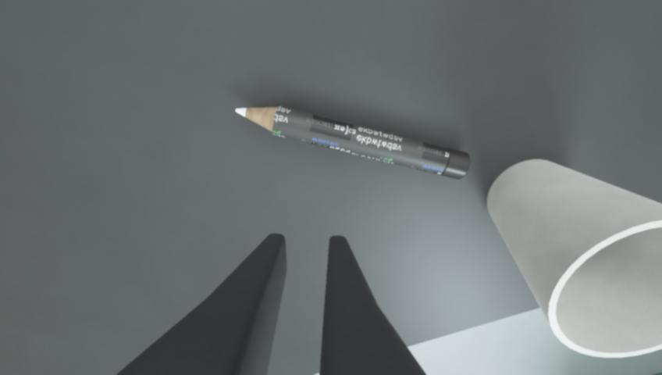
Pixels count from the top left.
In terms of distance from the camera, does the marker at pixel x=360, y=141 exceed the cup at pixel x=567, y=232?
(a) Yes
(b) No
(a)
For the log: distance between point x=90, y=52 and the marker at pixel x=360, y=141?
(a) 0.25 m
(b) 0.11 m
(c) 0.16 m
(c)
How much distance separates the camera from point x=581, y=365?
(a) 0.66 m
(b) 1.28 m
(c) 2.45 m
(b)
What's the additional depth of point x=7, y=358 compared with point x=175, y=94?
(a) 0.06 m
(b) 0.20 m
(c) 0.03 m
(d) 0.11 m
(d)
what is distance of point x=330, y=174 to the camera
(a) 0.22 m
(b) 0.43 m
(a)
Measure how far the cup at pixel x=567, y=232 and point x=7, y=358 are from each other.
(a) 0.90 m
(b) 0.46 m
(b)
